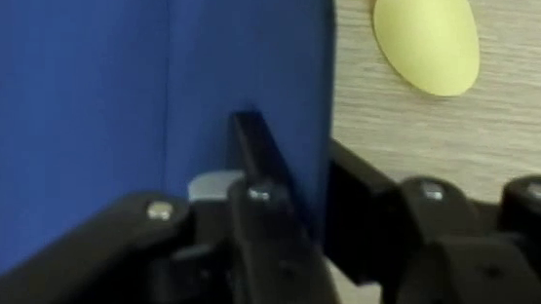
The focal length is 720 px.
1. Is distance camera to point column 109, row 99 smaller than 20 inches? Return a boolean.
true
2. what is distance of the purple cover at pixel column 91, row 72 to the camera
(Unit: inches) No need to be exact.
It's 10 inches away.
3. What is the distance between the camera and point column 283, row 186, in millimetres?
134 millimetres from the camera.
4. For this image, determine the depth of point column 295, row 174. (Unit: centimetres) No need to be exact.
15 centimetres.
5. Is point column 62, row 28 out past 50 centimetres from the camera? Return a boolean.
false
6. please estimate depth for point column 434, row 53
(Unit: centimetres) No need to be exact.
29 centimetres or so.
